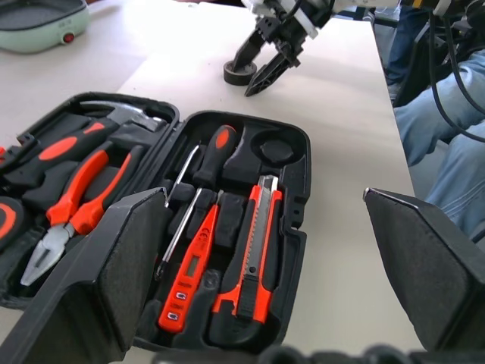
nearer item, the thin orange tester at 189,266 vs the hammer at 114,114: the thin orange tester
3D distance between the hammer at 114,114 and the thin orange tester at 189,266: 21 centimeters
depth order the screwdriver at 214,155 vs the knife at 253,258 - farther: the screwdriver
